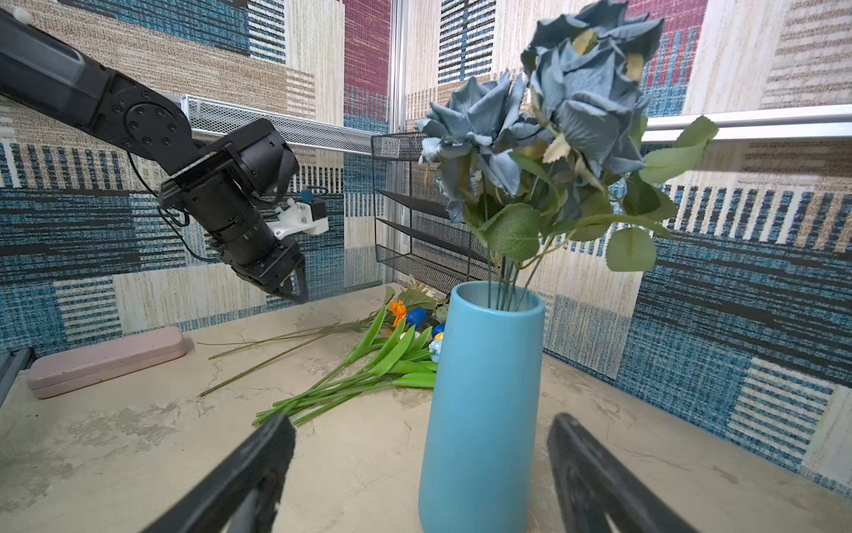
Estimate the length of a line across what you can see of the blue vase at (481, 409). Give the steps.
Physical span ≈ 8.1 cm
Edges: (431, 404), (536, 416)
Apparent span = √((536 − 431)² + (416 − 404)²) = 106 px
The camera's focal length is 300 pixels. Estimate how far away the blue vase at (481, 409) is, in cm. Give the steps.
Depth = focal length × physical span / apparent span = 300 × 8.1 / 106 = 22.9 cm
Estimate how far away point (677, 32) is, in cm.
41.2
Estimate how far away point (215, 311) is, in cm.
67.2
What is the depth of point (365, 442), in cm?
36.6
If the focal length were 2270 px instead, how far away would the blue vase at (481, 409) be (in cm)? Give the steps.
Depth = focal length × physical span / apparent span = 2270 × 8.1 / 106 = 173.5 cm
